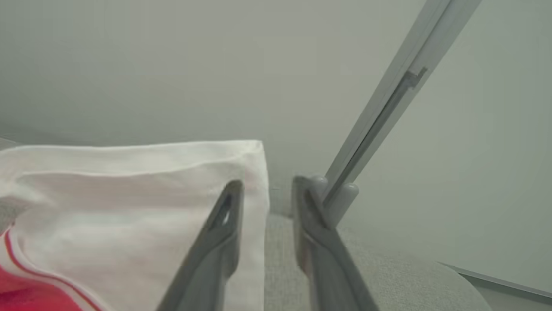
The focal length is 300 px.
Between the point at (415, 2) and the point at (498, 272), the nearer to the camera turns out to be the point at (415, 2).
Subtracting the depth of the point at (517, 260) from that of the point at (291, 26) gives -27.0 centimetres.
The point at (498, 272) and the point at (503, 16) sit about 63.3 centimetres from each other.
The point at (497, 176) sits 56.6 centimetres from the camera.
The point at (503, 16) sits 40.7 centimetres from the camera.
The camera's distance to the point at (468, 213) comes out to 63.3 centimetres.
